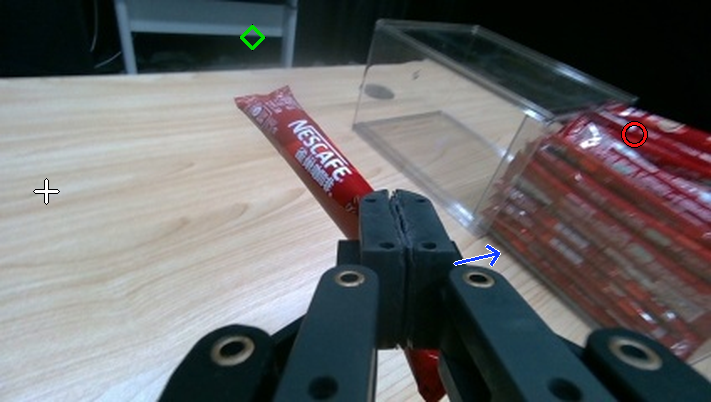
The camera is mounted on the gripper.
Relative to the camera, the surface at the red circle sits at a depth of twenty-six centimetres.
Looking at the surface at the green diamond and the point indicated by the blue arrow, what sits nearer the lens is the point indicated by the blue arrow.
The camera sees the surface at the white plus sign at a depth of twenty-four centimetres.
